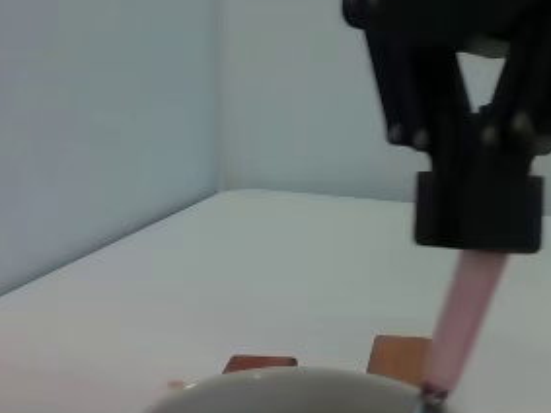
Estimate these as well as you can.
how far the spot at pixel (193, 166) from the spot at pixel (388, 260)
Answer in inches.
8.2 inches
how far the spot at pixel (98, 187) from the spot at pixel (265, 37)
Answer in inches.
8.6 inches
how far the spot at pixel (372, 187) from the spot at pixel (279, 41)
Answer in inches.
5.2 inches
What's the camera's distance to the spot at pixel (98, 187), in inches?
29.5 inches
Along the viewing direction, how far away is the spot at pixel (279, 41), in inches?
35.4 inches
The spot at pixel (372, 187) is how far from the camera, in inches?
35.5 inches
Please tell me the depth of the spot at pixel (388, 260) as seen from the camera. Answer in inches.
28.7 inches
